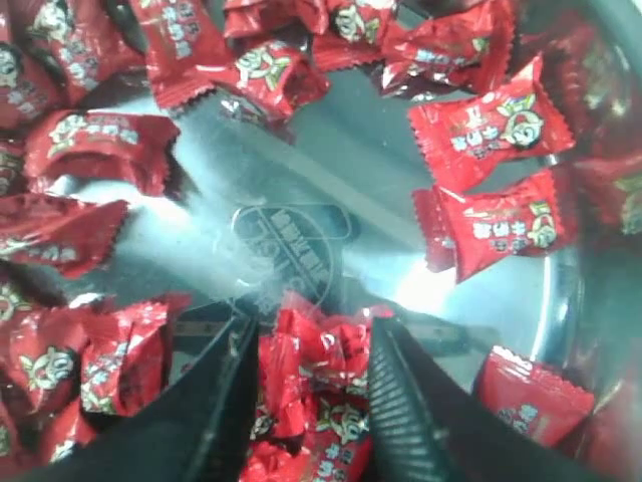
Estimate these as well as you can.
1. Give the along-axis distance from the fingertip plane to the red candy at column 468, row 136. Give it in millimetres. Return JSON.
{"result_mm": 43}
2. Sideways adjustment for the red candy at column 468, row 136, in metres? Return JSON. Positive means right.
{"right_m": 0.045}
